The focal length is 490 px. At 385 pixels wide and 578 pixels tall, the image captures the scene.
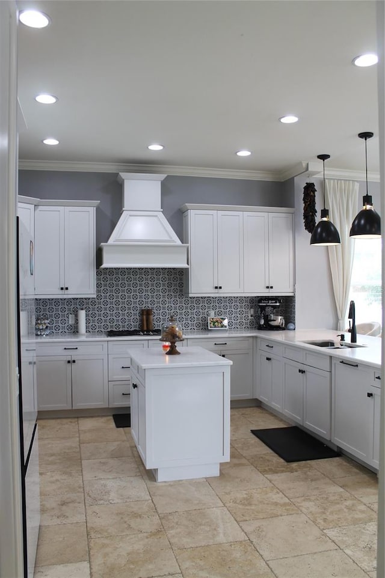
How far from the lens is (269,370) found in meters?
5.43

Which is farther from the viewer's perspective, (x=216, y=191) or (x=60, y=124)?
(x=216, y=191)

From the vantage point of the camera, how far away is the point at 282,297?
6.39m

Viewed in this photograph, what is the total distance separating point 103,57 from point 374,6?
1578 mm

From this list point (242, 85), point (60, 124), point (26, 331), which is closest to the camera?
point (26, 331)

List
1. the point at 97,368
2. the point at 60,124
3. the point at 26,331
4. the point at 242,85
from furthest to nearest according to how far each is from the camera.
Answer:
the point at 97,368 → the point at 60,124 → the point at 242,85 → the point at 26,331

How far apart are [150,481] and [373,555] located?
5.36ft

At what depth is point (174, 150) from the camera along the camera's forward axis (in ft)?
17.0

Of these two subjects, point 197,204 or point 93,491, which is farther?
point 197,204

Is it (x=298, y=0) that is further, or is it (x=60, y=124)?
(x=60, y=124)

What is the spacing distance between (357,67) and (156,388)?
8.43 ft

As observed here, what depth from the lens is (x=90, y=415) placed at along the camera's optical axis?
5.45m

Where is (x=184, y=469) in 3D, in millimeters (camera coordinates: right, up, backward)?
(-61, -1355, -3688)

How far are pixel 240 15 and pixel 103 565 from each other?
9.78 ft

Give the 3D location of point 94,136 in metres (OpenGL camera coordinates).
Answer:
(-0.92, 1.44, -4.64)

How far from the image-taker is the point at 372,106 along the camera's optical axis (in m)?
3.91

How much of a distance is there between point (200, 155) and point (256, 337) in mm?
2185

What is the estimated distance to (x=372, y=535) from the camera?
2859 mm

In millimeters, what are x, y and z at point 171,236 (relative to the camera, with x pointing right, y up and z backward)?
(-235, 596, -5570)

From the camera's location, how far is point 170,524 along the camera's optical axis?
3010mm

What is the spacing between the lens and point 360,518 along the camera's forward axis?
10.1 feet

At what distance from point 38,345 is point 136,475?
203 centimetres

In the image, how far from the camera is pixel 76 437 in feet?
15.5
